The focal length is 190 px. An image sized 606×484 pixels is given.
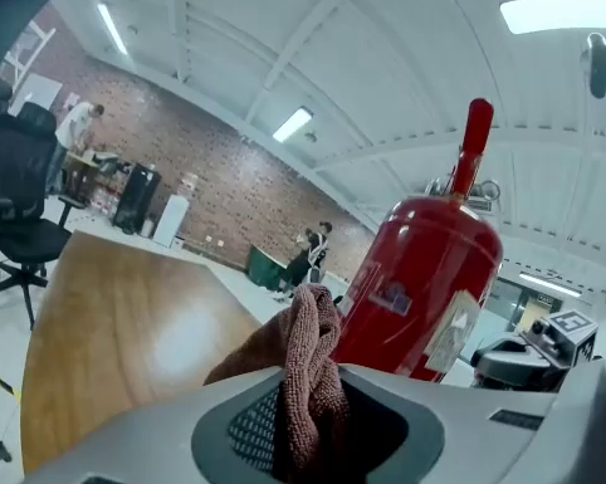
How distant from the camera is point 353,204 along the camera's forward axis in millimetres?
4764

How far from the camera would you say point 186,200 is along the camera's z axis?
9.729 ft

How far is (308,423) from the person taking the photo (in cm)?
6.3

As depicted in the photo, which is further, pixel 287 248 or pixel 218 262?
pixel 287 248

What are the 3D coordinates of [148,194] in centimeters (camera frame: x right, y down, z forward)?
(-253.4, -83.8, 266.0)

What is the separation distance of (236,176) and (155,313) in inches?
140.26

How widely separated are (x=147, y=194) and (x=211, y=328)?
10.858 feet

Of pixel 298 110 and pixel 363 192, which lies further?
pixel 363 192

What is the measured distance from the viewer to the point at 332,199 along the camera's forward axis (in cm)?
456.0

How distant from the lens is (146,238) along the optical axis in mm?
2697

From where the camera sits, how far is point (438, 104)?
4.768ft

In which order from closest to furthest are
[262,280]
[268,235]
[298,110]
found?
1. [298,110]
2. [262,280]
3. [268,235]

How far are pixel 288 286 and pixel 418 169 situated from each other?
287.9 cm

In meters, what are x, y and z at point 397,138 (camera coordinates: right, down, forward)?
(1.259, -1.424, 2.270)

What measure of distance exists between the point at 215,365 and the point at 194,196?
11.694ft

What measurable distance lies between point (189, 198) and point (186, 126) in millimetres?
1340

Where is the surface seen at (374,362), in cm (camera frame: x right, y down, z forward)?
(5.6, 9.5, 12.7)

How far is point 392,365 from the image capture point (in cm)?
12.1

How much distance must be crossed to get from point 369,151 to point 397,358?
3.152 metres

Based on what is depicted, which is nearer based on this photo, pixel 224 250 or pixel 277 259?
pixel 224 250

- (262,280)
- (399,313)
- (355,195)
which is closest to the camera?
(399,313)

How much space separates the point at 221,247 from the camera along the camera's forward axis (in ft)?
11.765

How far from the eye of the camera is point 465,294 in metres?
0.111
